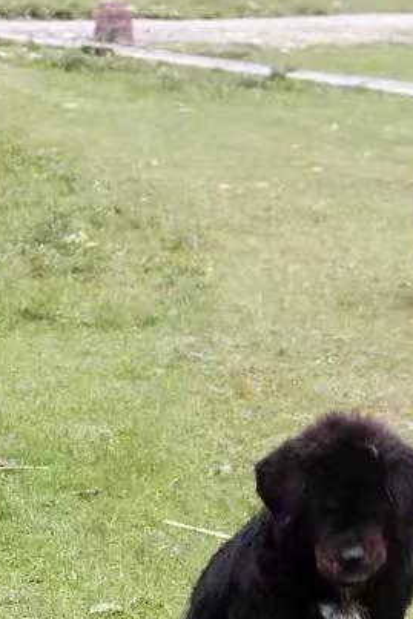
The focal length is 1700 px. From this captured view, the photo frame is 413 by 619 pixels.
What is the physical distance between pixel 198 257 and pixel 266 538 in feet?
30.1

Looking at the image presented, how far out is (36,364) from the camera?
1092 centimetres

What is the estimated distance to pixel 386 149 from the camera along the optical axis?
71.3ft

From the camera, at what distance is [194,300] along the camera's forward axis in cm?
1287

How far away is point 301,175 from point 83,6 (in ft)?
59.3

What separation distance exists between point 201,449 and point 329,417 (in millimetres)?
4280

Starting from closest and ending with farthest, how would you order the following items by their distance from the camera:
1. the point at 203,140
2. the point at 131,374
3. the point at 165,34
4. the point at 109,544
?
the point at 109,544 < the point at 131,374 < the point at 203,140 < the point at 165,34

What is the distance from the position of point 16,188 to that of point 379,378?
19.9ft

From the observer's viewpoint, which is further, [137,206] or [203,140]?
[203,140]

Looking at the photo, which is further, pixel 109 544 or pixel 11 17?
pixel 11 17

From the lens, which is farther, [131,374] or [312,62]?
[312,62]

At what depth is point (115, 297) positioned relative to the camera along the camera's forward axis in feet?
41.9

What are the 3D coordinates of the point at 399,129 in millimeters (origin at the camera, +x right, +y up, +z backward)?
(2690, 2498, -23440)

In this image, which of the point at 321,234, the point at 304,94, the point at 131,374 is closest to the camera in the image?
the point at 131,374

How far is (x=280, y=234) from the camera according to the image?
15.8 m

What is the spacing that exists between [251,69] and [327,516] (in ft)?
77.3

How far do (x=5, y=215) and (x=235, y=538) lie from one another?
32.5 feet

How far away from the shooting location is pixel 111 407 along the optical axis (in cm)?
1003

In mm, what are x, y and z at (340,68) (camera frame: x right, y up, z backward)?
(2384, 4306, -30100)

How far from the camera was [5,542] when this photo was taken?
781 centimetres

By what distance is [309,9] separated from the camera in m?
40.8

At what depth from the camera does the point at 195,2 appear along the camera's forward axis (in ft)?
129

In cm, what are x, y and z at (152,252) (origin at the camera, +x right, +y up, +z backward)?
(-45, 48, -1439)
